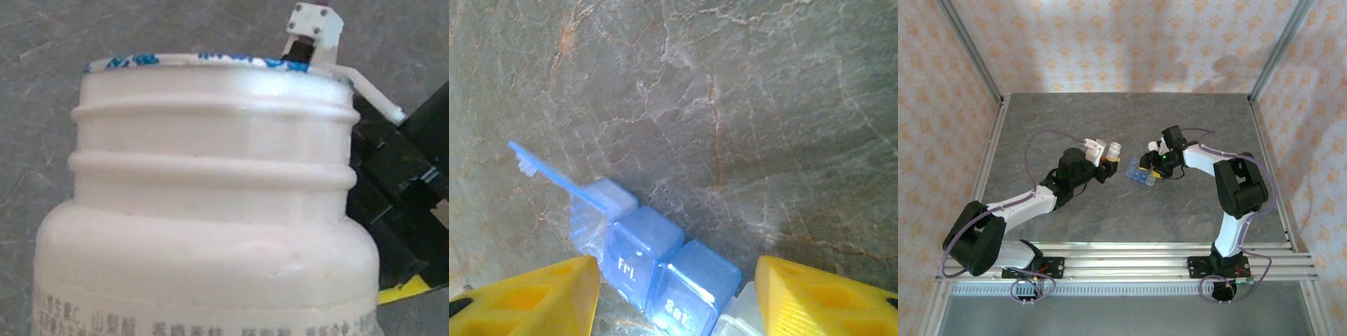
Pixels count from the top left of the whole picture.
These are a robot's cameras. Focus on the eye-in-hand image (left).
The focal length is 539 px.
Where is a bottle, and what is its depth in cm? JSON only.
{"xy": [213, 298], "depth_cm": 5.5}
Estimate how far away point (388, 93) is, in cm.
45.6
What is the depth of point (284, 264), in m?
0.057
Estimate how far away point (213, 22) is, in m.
0.494
